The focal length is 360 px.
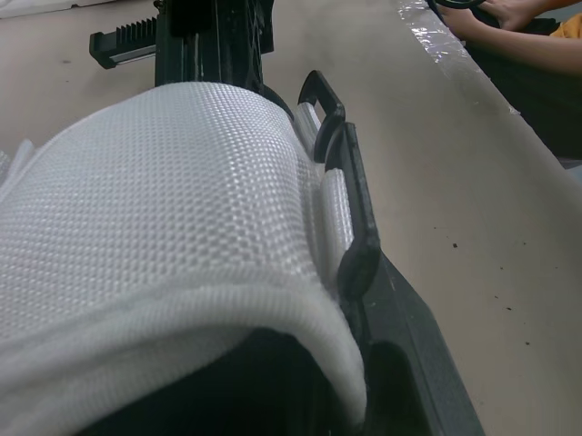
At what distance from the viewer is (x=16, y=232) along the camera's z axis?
0.209 ft

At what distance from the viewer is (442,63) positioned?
22.5 cm

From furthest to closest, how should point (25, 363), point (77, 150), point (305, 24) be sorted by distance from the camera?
point (305, 24) > point (77, 150) > point (25, 363)

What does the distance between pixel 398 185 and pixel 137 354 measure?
12.6cm

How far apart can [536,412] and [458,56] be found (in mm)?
213

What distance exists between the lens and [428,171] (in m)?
0.159

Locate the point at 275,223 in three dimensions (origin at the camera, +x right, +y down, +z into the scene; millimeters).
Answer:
(-3, 1, 58)

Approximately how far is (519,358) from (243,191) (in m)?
0.102

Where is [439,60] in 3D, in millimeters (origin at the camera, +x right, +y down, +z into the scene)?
(95, -100, 227)

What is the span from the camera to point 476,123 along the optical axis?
0.598 ft

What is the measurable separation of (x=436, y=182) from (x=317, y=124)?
90 mm

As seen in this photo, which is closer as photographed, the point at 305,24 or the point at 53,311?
the point at 53,311

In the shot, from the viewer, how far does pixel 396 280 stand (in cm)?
6.5

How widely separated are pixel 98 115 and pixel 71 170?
0.020 metres

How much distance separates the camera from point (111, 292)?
0.179 ft

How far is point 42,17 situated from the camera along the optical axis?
25.7 cm

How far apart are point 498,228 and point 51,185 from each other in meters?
0.146

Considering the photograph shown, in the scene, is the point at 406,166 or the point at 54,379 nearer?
the point at 54,379

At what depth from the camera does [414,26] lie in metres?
0.258

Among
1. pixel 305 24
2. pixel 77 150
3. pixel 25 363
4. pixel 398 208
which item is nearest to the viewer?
pixel 25 363

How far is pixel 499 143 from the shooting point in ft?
0.565

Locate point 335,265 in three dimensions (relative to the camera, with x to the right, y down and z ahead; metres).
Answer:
(0.007, 0.008, 0.061)

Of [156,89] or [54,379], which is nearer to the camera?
[54,379]
